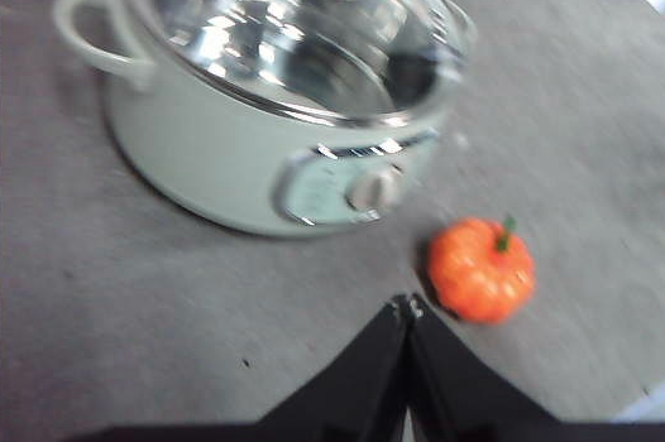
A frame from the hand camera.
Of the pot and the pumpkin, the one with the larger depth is the pot.
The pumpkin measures 3.4 inches across.
